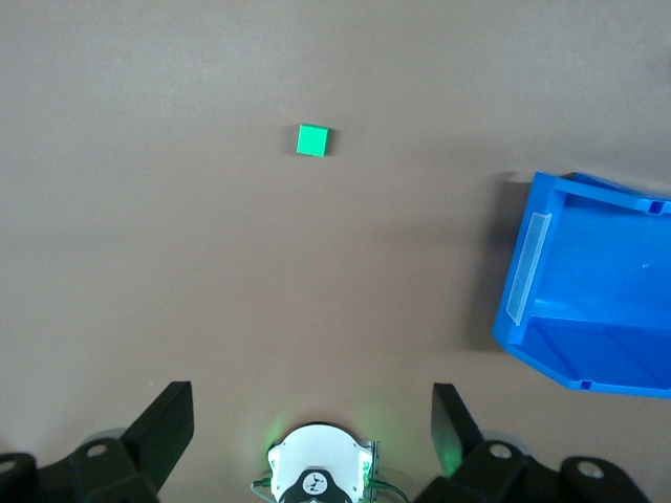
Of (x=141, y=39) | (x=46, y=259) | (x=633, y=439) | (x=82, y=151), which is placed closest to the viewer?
(x=141, y=39)

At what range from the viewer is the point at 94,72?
0.517 meters

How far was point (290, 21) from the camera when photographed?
1.599 feet

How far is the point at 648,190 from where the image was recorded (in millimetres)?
547

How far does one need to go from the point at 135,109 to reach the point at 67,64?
9.6 centimetres

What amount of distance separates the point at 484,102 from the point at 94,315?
663 mm

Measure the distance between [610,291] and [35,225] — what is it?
2.833ft

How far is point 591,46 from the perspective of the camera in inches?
19.10

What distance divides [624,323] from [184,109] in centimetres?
71.4

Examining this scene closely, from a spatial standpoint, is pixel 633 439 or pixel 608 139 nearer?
pixel 608 139

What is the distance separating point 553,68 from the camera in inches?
19.50

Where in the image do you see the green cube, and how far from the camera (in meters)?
(310, 139), 0.507 meters

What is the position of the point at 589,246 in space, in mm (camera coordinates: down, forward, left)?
(-13, 579, -361)

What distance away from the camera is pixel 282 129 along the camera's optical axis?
21.04 inches

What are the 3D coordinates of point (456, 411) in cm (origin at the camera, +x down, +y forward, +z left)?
(4.9, 12.7, -3.7)

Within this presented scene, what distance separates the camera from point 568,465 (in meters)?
0.099

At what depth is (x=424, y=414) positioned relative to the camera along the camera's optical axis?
0.700 m

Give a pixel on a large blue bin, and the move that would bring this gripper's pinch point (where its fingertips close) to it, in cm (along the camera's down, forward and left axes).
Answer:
[588, 361], offset (7.8, 37.4, -34.4)

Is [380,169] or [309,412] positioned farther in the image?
[309,412]
